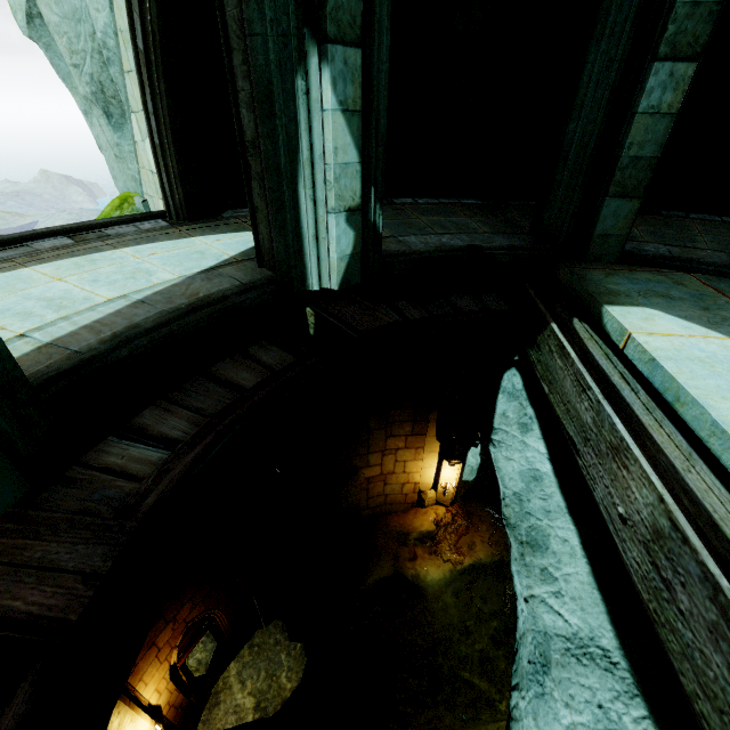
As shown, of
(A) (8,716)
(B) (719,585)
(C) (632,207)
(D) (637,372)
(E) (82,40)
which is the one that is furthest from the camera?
(E) (82,40)

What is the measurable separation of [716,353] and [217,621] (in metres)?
12.6

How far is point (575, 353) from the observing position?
3152mm

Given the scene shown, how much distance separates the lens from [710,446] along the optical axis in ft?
7.39

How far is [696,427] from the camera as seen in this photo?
2.36 metres

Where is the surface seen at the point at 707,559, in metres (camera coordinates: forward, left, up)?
(1.71, -1.60, -0.91)

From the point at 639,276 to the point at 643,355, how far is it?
1.84 m

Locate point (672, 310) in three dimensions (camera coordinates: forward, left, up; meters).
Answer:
(3.47, -2.92, 0.51)

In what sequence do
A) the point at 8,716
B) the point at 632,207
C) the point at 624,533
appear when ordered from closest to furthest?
1. the point at 8,716
2. the point at 624,533
3. the point at 632,207

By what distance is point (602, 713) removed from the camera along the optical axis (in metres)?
2.41

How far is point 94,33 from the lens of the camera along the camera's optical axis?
566 cm

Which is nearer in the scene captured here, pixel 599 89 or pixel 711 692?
pixel 711 692

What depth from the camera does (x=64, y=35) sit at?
5918 millimetres

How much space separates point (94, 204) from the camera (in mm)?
75750

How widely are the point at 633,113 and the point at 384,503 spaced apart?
10.9m

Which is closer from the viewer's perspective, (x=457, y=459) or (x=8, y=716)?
(x=8, y=716)

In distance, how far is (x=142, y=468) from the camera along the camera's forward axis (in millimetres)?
2463

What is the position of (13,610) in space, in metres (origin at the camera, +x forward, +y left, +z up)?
(1.44, 1.39, -0.97)

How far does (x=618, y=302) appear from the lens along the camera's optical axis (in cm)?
360

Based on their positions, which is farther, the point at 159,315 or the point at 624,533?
the point at 159,315

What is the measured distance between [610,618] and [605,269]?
3.61 m

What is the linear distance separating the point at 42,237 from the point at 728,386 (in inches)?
295

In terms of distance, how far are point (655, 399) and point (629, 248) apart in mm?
3224
